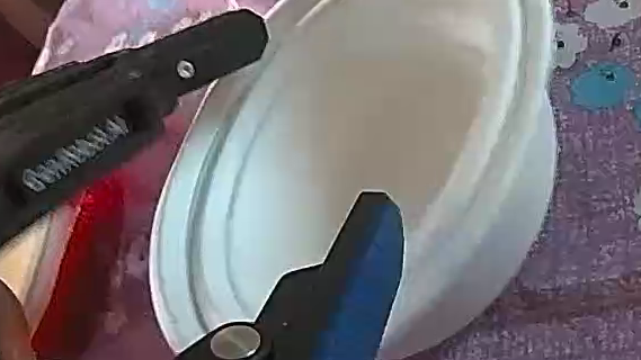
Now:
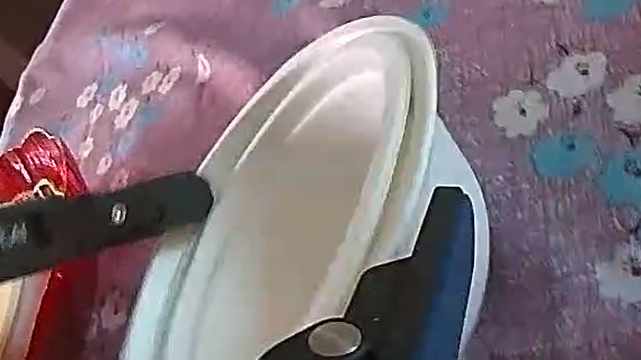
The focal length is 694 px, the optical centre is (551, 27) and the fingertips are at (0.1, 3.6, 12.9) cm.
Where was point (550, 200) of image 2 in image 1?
[587, 132]
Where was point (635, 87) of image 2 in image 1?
out of view
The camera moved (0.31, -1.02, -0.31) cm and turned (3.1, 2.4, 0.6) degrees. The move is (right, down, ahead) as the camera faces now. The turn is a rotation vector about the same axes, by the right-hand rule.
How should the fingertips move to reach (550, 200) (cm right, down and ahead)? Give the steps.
Match in image 1: (587, 132)
Lens distortion: too large to triangulate
Depth: about 21.0 cm
Right of the camera: about 0.0 cm
Down from the camera: about 5.4 cm
From the fingertips = (right, down, depth) - fingertips = (0.0, 5.4, 21.0) - (0.1, 3.6, 12.9) = (-0.1, 1.8, 8.1) cm
Between the fingers? no
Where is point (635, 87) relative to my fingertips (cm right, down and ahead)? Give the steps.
Match in image 1: out of view, so can't triangulate
Depth: about 22.1 cm
Right of the camera = (x - centre x) * depth / focal length = (635 - 551) * 22.1 / 694 = 2.7 cm
Down from the camera = (y - centre y) * depth / focal length = (87 - 27) * 22.1 / 694 = 1.9 cm
From the fingertips = (right, down, depth) - fingertips = (2.7, 1.9, 22.1) - (0.1, 3.6, 12.9) = (2.6, -1.7, 9.2) cm
Between the fingers? no
